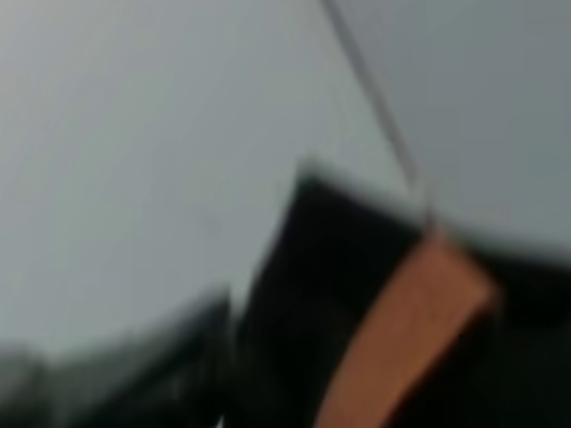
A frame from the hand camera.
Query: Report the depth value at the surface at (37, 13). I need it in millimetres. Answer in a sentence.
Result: It's about 894 millimeters away.
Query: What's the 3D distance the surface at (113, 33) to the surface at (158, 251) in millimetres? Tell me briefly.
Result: Estimated: 166 millimeters.
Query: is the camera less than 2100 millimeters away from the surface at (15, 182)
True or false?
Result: true
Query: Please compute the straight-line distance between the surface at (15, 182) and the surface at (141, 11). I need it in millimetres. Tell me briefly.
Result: Around 166 millimeters, point to point.
